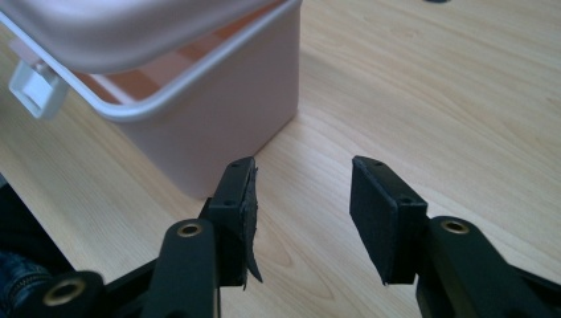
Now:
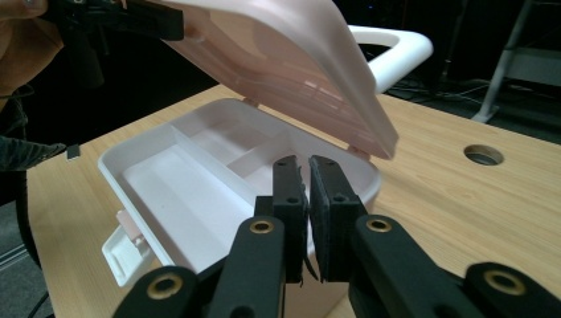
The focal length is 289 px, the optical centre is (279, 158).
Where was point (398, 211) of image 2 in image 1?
[341, 52]
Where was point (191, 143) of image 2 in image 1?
out of view
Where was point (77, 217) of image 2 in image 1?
out of view
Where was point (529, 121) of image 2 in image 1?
out of view
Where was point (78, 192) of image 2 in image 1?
out of view
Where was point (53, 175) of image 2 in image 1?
out of view
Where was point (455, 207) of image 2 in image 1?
[396, 46]
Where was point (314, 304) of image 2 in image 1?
[245, 128]
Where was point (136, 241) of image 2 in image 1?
[37, 67]
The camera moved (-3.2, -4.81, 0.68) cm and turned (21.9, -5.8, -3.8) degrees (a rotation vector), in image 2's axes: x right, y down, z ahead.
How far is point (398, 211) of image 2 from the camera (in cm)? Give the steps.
Same point in image 1: (341, 52)
Lens distortion: small
With the camera's turn undone = (341, 52) rotated by (-21.9, 5.8, 3.8) degrees = (371, 171)
Shift in y = 171 - 211 = -40 px
Pixels from centre = 171 - 158 = 13 px
Depth = (focal length * move down - pixels from centre * move ahead) / shift = (289 * (-4.81) - 13 * 0.68) / (-40) = (-1390.09 - 8.84) / (-40) = -1398.93 / (-40) = 35.0 cm
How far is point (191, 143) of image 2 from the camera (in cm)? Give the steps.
Same point in image 1: out of view, so can't triangulate
Estimated depth ≈ 28.3 cm
